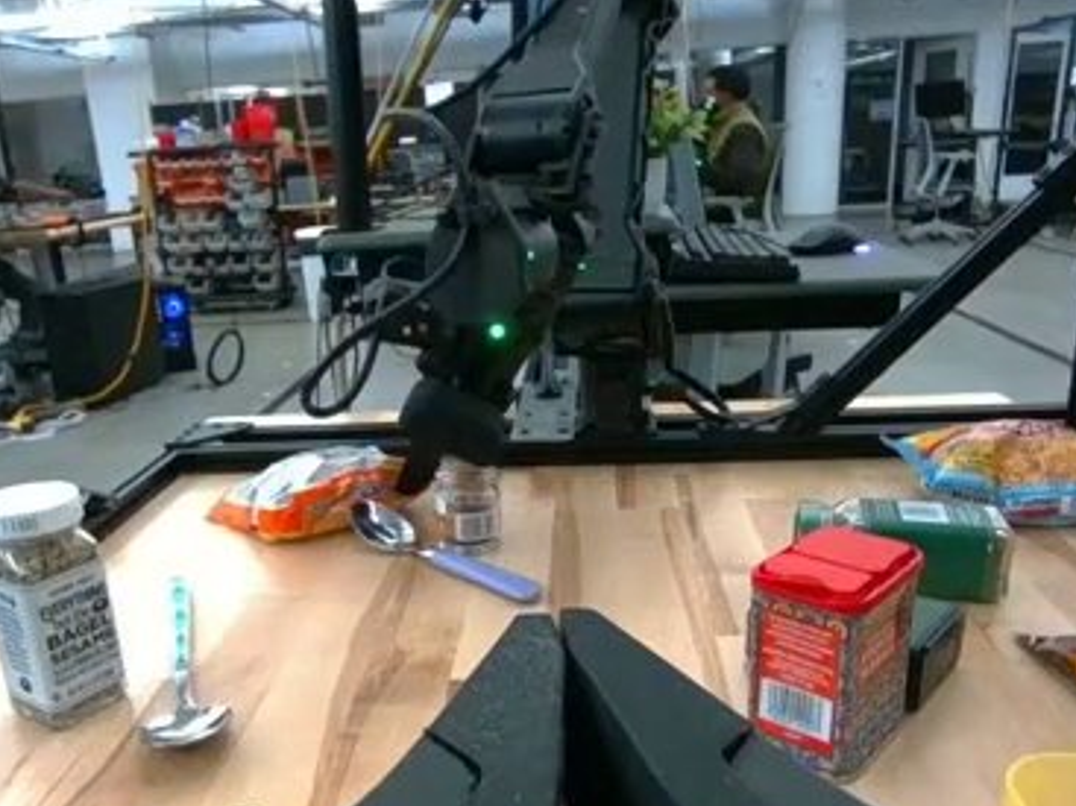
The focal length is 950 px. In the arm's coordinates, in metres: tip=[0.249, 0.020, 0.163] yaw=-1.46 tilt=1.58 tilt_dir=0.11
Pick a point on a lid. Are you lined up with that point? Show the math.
Lid: pixel (30, 508)
Going straight down, the gripper lands: below the image
Offset right in the image ~ -0.213 m
Offset up in the image ~ 0.295 m
Image right, in the arm's axes = (cos(yaw), sin(yaw)) = (cos(-1.46), sin(-1.46)) = (0.111, -0.994)
Image up, in the arm's axes = (-sin(yaw), cos(yaw)) = (0.994, 0.111)
Move = offset right * image right + offset up * image up = -0.213 * (0.111, -0.994) + 0.295 * (0.994, 0.111) = (0.270, 0.244) m
Goal = tip + move = (0.249, 0.020) + (0.270, 0.244) = (0.519, 0.264) m
Length of the move = sqrt(0.270**2 + 0.244**2) = 0.364 m
Lined up (within 0.02 m)? 0.364 >= 0.02, so no
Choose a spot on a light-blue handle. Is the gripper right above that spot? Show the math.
Light-blue handle: pixel (505, 581)
Going straight down, the gripper lands: below the image
Offset right in the image ~ -0.004 m
Offset up in the image ~ 0.410 m
Image right, in the arm's axes = (cos(yaw), sin(yaw)) = (cos(-1.46), sin(-1.46)) = (0.111, -0.994)
Image up, in the arm's axes = (-sin(yaw), cos(yaw)) = (0.994, 0.111)
Move = offset right * image right + offset up * image up = -0.004 * (0.111, -0.994) + 0.410 * (0.994, 0.111) = (0.407, 0.049) m
Goal = tip + move = (0.249, 0.020) + (0.407, 0.049) = (0.656, 0.069) m
Length of the move = sqrt(0.407**2 + 0.049**2) = 0.410 m
Lined up (within 0.02 m)? 0.410 >= 0.02, so no
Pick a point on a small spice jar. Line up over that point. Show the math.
Small spice jar: pixel (42, 572)
Going straight down, the gripper lands: below the image
Offset right in the image ~ -0.212 m
Offset up in the image ~ 0.291 m
Image right, in the arm's axes = (cos(yaw), sin(yaw)) = (cos(-1.46), sin(-1.46)) = (0.111, -0.994)
Image up, in the arm's axes = (-sin(yaw), cos(yaw)) = (0.994, 0.111)
Move = offset right * image right + offset up * image up = -0.212 * (0.111, -0.994) + 0.291 * (0.994, 0.111) = (0.266, 0.243) m
Goal = tip + move = (0.249, 0.020) + (0.266, 0.243) = (0.515, 0.263) m
Length of the move = sqrt(0.266**2 + 0.243**2) = 0.360 m
Lined up before the move (within 0.02 m)? 0.360 >= 0.02, so no
